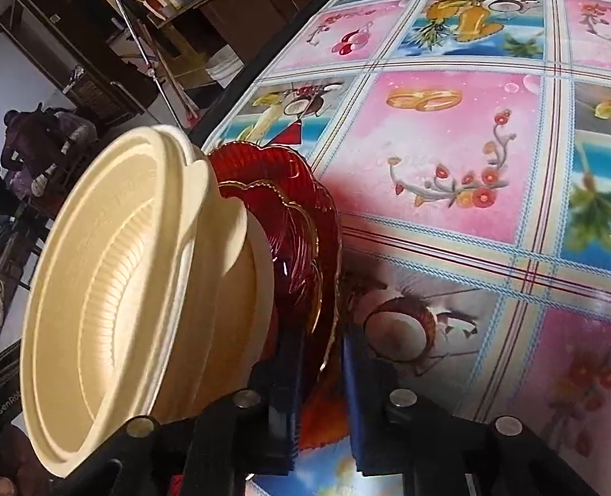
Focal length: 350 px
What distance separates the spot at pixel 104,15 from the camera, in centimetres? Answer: approx. 320.0 cm
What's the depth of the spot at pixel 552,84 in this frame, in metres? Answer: approx. 0.162 m
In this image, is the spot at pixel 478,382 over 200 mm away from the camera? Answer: nope
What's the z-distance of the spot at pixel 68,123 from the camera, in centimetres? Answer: approx. 253.8 cm
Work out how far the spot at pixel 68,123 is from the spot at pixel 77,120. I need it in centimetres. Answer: approx. 11.3 cm
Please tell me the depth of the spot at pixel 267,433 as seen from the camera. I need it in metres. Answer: approx. 0.072 m
